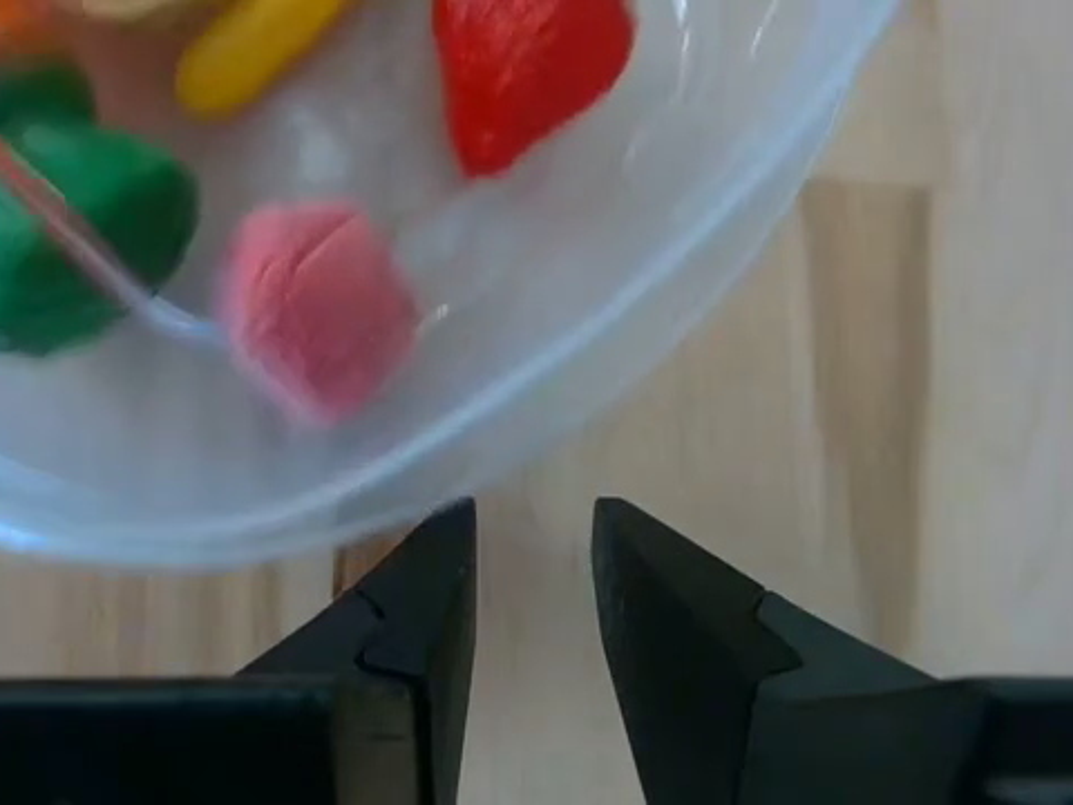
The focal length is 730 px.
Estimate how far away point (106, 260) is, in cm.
10.4
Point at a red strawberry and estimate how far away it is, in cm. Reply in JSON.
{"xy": [533, 52], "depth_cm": 11.6}
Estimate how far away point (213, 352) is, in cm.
12.3
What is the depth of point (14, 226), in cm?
9.5
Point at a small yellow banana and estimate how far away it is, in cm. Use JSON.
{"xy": [264, 32], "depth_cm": 11.9}
